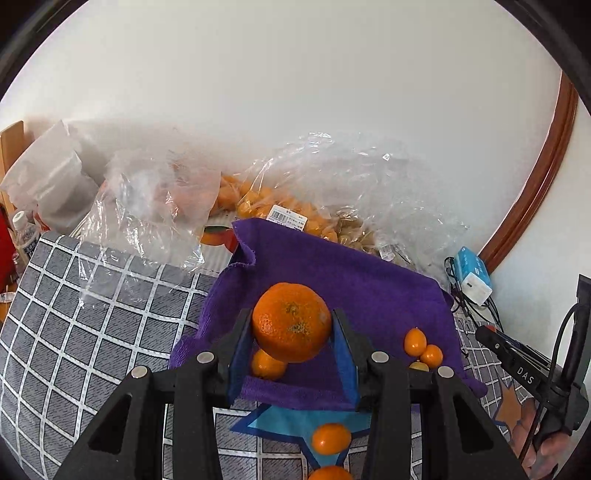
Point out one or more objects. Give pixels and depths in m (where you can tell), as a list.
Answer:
- checked cloth (92,314)
- smaller orange fruit (266,365): 0.173 m
- mandarin (291,321): 0.100 m
- purple towel (369,281): 0.327 m

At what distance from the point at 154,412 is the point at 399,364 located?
88 millimetres

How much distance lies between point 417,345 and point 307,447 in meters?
0.179

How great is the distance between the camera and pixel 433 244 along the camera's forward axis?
408 mm

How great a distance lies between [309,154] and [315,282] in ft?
0.640

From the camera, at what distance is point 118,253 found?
210mm

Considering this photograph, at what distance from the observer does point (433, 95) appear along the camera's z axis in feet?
0.920

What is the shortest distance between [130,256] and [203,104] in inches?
10.94

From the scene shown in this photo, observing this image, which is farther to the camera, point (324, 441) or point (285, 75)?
point (285, 75)

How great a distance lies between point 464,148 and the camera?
0.342 m

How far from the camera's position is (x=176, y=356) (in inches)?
5.66

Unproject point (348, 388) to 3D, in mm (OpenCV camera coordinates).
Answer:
(22, 50, 74)

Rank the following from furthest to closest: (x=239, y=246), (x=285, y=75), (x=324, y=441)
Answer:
1. (x=285, y=75)
2. (x=239, y=246)
3. (x=324, y=441)

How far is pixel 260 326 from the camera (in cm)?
10.2

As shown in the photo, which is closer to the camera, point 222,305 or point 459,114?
point 222,305

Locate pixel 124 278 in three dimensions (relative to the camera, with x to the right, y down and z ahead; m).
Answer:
(-0.184, 0.025, 0.200)

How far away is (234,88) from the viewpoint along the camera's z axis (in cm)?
29.1

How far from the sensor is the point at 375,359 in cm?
7.4
